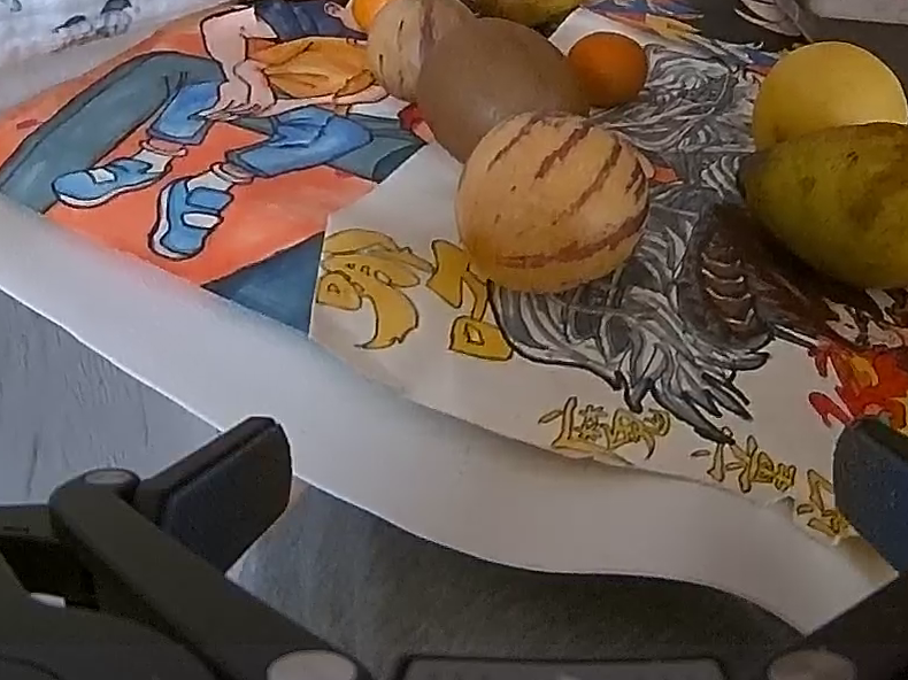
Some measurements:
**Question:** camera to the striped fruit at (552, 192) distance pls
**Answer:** Approximately 0.219 metres.

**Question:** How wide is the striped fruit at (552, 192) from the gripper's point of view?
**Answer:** Approximately 0.051 metres.

